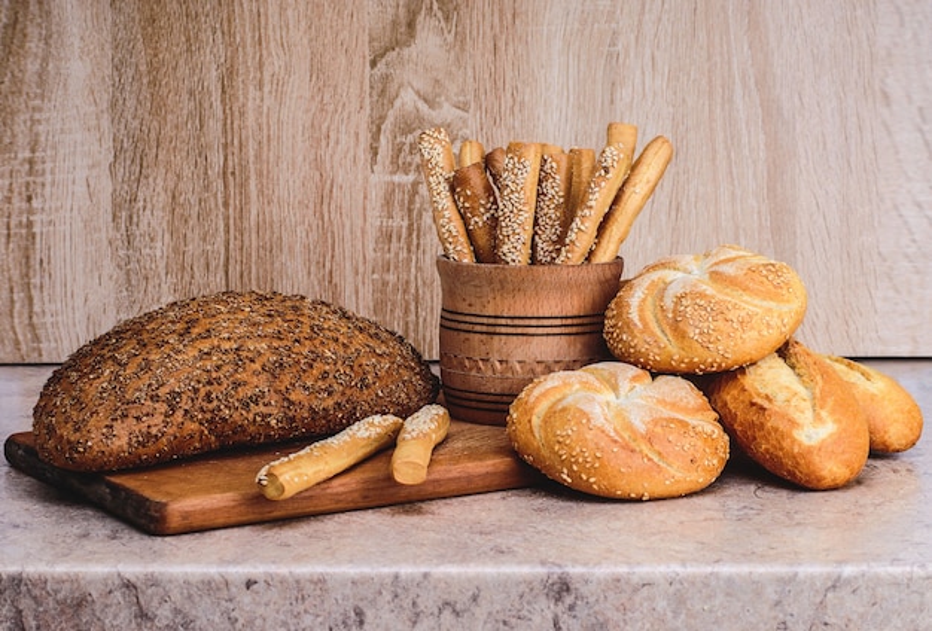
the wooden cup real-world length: 4.4 inches.
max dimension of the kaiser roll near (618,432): 4.1 inches.
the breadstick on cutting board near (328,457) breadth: 0.7 inches.
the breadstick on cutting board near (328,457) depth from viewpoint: 29.7 inches.
